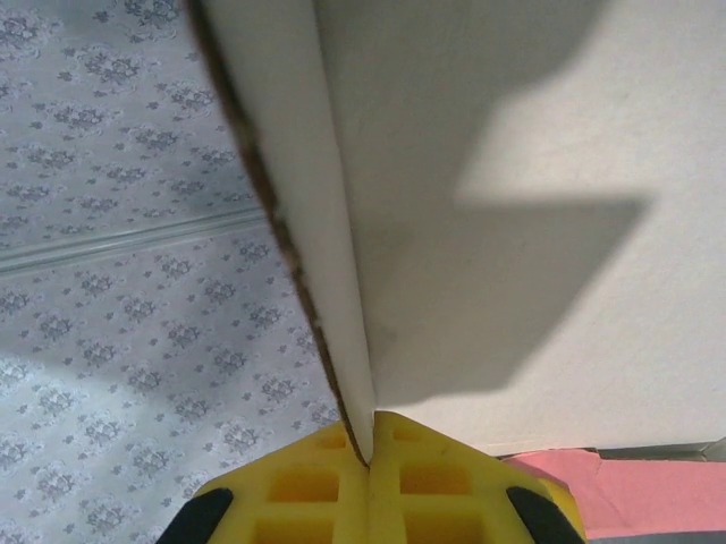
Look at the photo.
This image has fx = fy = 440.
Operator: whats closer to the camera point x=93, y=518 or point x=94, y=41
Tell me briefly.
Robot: Should be point x=94, y=41.
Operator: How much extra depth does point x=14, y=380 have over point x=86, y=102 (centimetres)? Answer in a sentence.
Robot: It's 17.2 centimeters deeper.
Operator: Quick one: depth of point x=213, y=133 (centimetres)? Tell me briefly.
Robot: Close to 58.2 centimeters.
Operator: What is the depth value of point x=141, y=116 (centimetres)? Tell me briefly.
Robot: Close to 52.6 centimeters.
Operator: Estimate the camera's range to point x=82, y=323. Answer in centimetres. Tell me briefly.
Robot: 69.6 centimeters or so.
